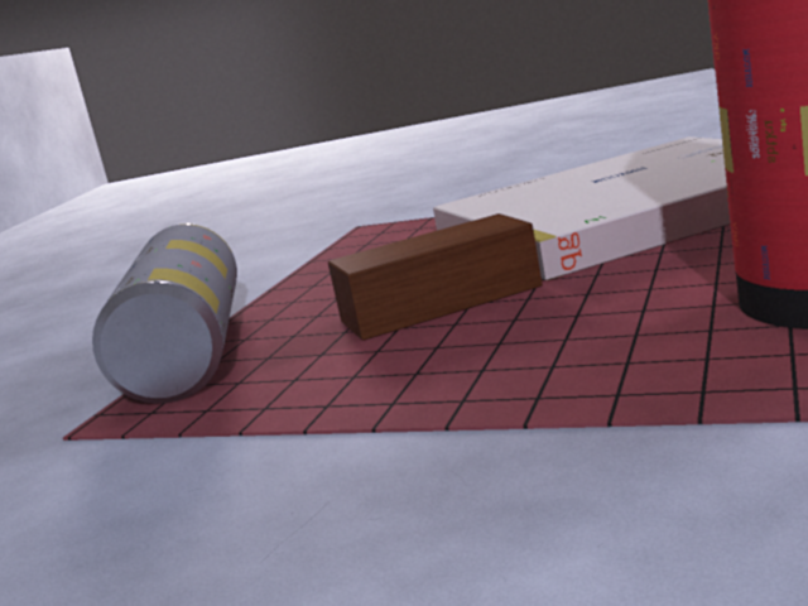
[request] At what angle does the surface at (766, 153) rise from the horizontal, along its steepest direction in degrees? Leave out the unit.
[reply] 90
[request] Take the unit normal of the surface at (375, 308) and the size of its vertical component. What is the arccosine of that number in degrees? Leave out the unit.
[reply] 90
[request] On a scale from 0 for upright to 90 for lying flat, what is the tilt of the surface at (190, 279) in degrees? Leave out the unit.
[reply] 49
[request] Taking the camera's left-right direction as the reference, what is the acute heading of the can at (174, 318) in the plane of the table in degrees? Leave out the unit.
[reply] 83
